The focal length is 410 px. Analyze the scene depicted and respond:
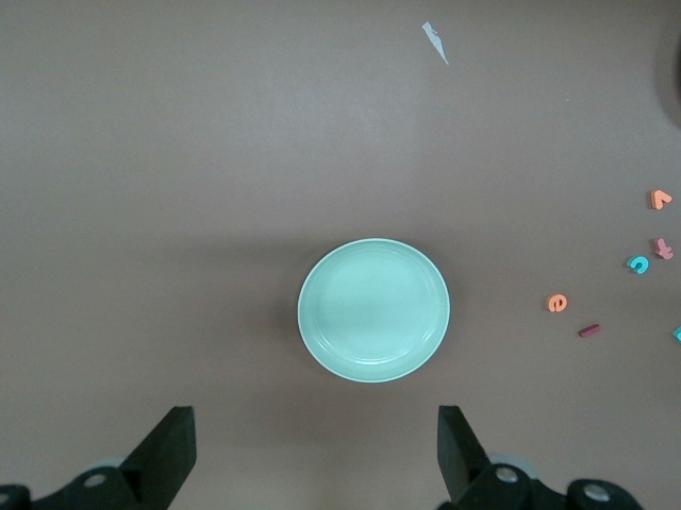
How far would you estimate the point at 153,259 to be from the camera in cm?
53.0

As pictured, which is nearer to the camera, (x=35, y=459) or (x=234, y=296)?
(x=234, y=296)

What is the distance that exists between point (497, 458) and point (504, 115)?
0.492 meters

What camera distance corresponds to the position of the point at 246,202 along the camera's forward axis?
52.1 cm

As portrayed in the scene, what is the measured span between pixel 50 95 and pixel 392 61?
0.407 meters

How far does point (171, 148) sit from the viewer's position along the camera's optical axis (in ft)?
1.649

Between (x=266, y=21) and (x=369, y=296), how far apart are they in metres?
0.358

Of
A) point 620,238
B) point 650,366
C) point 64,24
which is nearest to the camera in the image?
point 64,24

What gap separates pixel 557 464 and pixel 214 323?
55.5cm

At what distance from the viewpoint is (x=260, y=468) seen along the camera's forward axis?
1.977 feet

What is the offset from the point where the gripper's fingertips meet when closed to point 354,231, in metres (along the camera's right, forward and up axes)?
(0.025, 0.372, 0.099)

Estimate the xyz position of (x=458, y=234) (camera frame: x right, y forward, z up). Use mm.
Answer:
(151, 543, 33)

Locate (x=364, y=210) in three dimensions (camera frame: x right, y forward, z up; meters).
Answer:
(0.027, 0.531, 0.063)

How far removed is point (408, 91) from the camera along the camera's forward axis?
1.649 feet

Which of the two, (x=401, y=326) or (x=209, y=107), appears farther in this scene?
(x=401, y=326)

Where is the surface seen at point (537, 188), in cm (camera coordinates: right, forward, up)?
(25.3, 53.5, 9.3)

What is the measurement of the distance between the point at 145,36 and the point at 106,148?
13.9 centimetres

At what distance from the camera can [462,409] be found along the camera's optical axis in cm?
59.8

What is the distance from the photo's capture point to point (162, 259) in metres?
0.531

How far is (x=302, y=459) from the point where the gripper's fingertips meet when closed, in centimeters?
49.9

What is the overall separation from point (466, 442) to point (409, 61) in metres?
0.478

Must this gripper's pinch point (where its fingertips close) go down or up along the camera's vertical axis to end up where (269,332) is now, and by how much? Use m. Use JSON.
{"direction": "down", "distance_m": 0.036}

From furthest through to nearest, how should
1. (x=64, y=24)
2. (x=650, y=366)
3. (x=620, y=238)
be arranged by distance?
1. (x=650, y=366)
2. (x=620, y=238)
3. (x=64, y=24)

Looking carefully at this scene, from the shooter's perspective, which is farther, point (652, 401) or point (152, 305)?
point (652, 401)

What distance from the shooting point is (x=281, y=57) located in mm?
487

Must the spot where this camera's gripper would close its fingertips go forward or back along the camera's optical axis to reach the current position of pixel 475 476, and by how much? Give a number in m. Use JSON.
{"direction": "back", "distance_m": 0.053}

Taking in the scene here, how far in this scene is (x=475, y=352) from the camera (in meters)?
0.580
